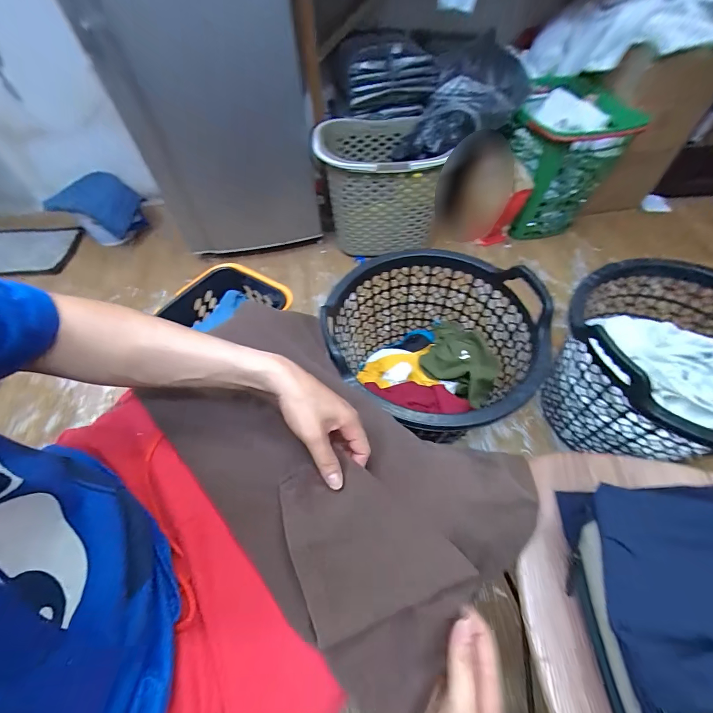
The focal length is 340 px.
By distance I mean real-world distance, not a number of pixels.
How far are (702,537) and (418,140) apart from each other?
3.779ft

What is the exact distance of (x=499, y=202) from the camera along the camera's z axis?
1.231 m

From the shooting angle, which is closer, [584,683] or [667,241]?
[584,683]

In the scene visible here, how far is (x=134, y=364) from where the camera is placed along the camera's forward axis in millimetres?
335

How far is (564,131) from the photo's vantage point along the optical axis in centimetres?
110.8

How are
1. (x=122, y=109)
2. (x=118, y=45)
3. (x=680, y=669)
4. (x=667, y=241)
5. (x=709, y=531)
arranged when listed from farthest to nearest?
(x=667, y=241) → (x=122, y=109) → (x=118, y=45) → (x=709, y=531) → (x=680, y=669)

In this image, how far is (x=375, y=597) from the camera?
1.007ft

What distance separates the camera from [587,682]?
339mm

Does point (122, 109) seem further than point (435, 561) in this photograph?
Yes

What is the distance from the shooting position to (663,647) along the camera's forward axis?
11.84 inches

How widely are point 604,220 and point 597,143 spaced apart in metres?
0.601

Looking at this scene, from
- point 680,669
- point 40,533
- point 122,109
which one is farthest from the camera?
point 122,109

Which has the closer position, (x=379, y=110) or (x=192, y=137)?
(x=192, y=137)

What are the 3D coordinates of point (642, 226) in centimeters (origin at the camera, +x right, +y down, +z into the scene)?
(130.0, -59.2, 154.3)

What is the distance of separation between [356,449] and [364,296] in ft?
1.778

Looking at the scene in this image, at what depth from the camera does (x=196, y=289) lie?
850 millimetres

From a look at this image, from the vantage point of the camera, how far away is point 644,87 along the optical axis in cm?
109.0

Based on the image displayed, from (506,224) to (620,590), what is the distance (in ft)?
4.189

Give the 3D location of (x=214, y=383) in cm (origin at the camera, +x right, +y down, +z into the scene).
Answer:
(-15.1, 2.9, 36.1)

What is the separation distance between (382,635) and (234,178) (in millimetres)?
1166

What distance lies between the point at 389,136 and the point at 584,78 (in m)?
0.729

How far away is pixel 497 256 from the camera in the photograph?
1361 mm

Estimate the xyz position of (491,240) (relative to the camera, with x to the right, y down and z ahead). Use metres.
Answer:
(0.524, -0.452, 1.321)
